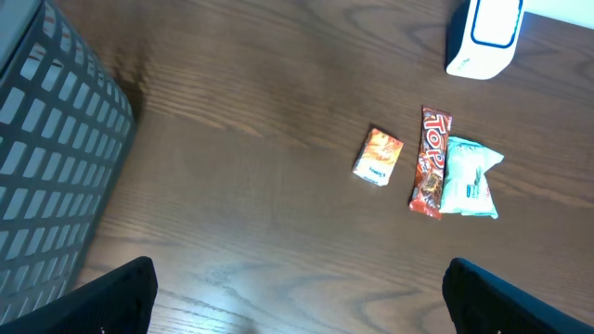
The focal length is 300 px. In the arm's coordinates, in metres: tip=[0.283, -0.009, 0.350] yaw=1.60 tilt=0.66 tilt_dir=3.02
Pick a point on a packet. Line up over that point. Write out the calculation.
Packet: pixel (467, 199)
Spot straight below the gripper: (268, 236)
Gap right in the image ≈ 0.294 m
Gap up in the image ≈ 0.056 m
Image right, in the arm's axes = (cos(yaw), sin(yaw)) = (cos(1.60), sin(1.60)) = (-0.029, 1.000)
Image up, in the arm's axes = (-sin(yaw), cos(yaw)) = (-1.000, -0.029)
Move = gap right × image right + gap up × image up = 0.294 × (-0.029, 1.000) + 0.056 × (-1.000, -0.029) = (-0.065, 0.292) m
Target = tip + move = (0.283, -0.009) + (-0.065, 0.292) = (0.218, 0.283) m
Distance to move = √((-0.065)² + 0.292²) = 0.299 m
Lined up already (within 0.02 m)? 0.299 ≥ 0.02, so no
